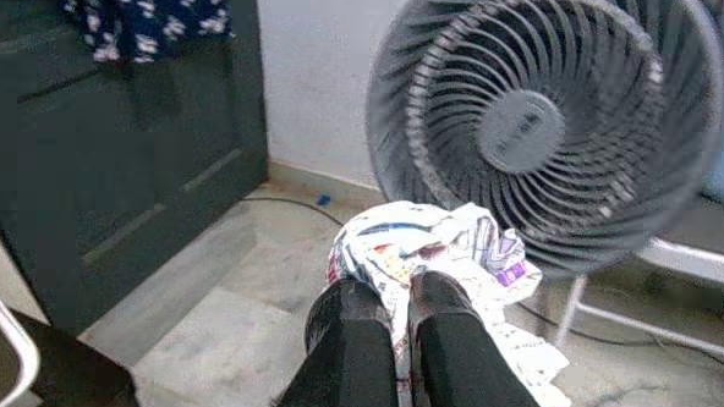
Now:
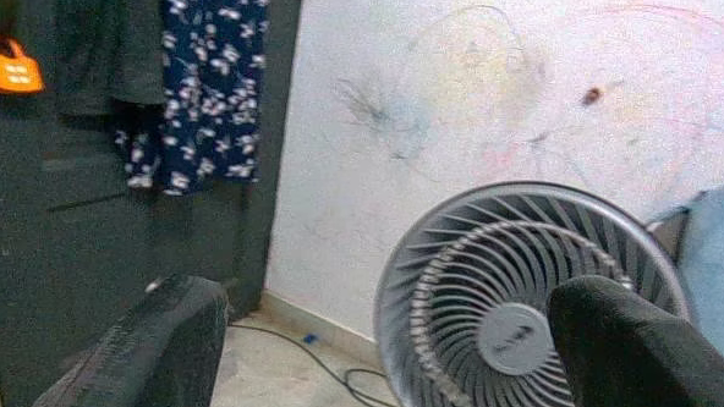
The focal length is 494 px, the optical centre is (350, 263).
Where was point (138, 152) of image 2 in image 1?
[94, 18]
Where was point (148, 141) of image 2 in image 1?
[102, 3]
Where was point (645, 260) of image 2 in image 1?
[669, 4]
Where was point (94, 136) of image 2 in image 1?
[40, 6]
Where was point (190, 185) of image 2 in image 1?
[160, 48]
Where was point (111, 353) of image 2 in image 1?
on the gripper
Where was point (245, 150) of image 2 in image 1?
[213, 0]
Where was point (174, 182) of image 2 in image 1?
[141, 47]
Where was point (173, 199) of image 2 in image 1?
[150, 70]
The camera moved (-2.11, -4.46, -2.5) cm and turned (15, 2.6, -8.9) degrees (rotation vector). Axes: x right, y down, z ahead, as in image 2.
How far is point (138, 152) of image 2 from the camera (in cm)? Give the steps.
Same point in image 1: (94, 18)
Lens distortion: small
With the camera's turn undone = (94, 18) rotated by (-15, -2.6, 8.9) degrees = (120, 125)
Disparity in y = 125 - 152 = -27 px
Pixels from centre = 125 - 263 = -138 px
Depth = (focal length * move down - pixels from centre * move ahead) / disparity = (494 * (-4.46) - (-138) * (-2.5)) / (-27) = (-2203.24 - 345) / (-27) = -2548.24 / (-27) = 94.4 cm
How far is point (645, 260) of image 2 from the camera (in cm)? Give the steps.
Same point in image 1: (669, 4)
Lens distortion: small
With the camera's turn undone = (669, 4) rotated by (-15, -2.6, 8.9) degrees = (637, 200)
Disparity in y = 200 - 260 = -60 px
Pixels from centre = 200 - 263 = -63 px
Depth = (focal length * move down - pixels from centre * move ahead) / disparity = (494 * (-4.46) - (-63) * (-2.5)) / (-60) = (-2203.24 - 157.5) / (-60) = -2360.74 / (-60) = 39.3 cm
